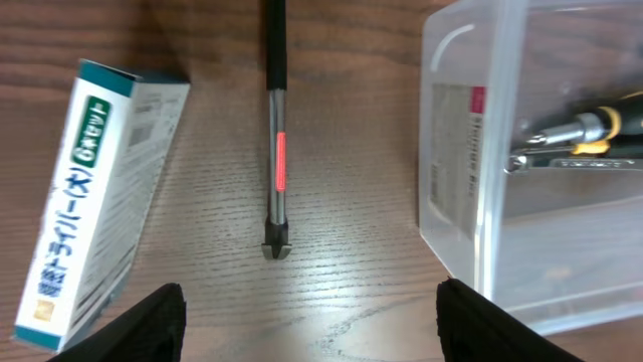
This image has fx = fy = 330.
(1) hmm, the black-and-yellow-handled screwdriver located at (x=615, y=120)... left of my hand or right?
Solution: right
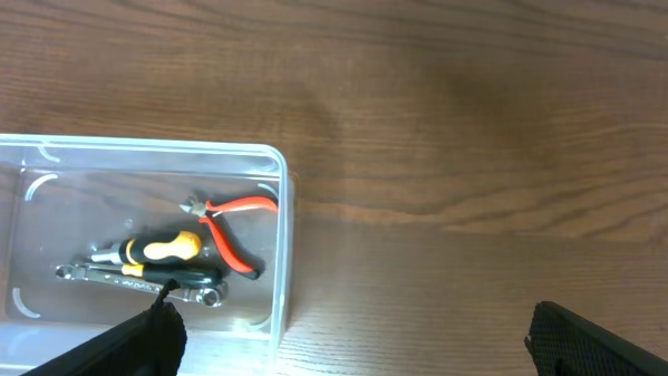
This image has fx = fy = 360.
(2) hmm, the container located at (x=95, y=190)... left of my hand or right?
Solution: left
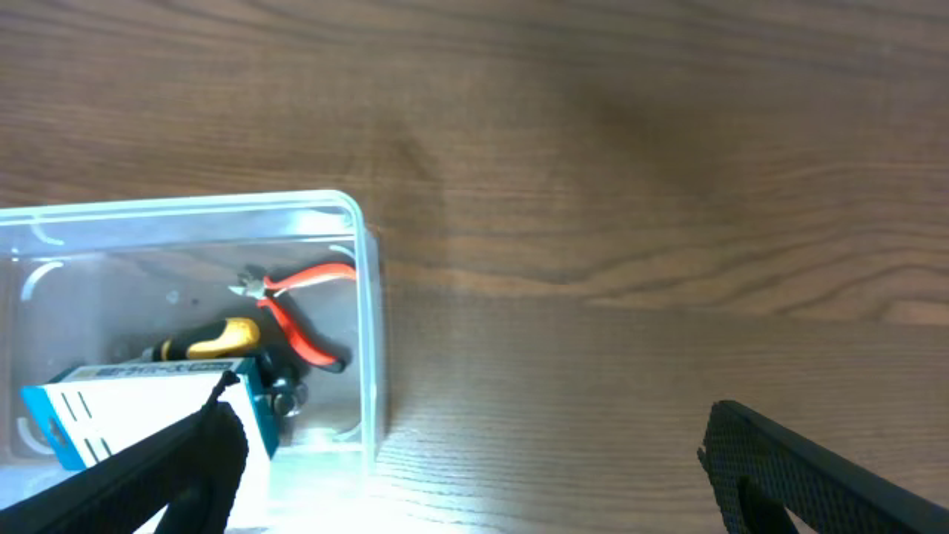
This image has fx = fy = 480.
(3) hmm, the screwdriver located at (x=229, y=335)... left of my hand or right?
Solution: left
